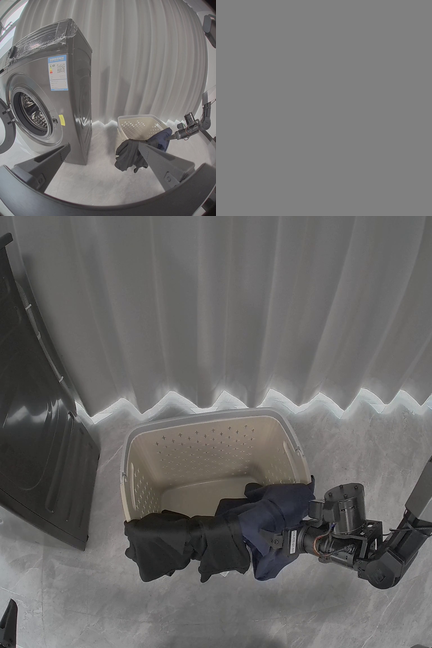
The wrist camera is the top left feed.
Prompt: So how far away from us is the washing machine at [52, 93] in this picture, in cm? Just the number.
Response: 20.5

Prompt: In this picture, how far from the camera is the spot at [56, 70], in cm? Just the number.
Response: 17.4

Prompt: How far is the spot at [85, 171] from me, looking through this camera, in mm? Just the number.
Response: 439

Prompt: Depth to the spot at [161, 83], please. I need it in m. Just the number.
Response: 0.741

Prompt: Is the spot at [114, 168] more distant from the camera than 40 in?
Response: nope

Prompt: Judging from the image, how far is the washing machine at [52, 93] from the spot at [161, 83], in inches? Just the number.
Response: 40.2

